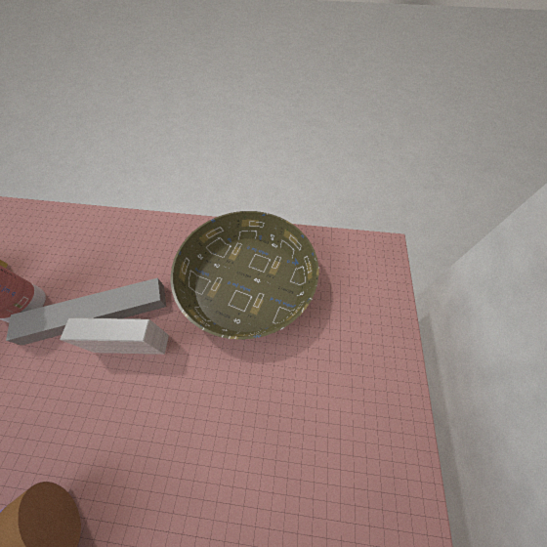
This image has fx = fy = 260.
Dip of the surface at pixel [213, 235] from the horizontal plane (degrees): 66
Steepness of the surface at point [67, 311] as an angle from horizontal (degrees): 0
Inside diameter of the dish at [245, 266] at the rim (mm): 141
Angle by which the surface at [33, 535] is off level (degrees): 90
